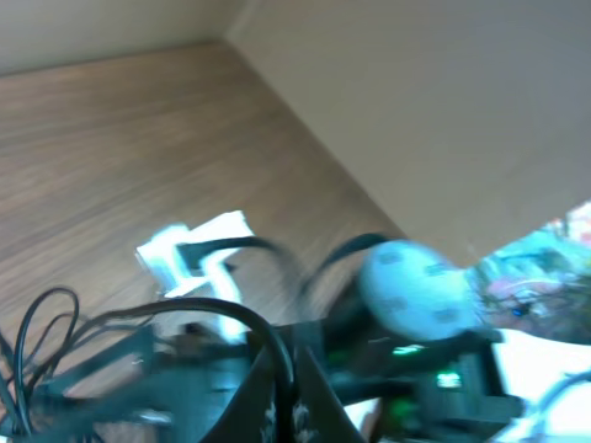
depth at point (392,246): 215 mm
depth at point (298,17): 851 mm
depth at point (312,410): 63 mm
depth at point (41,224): 463 mm
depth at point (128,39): 689 mm
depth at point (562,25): 654 mm
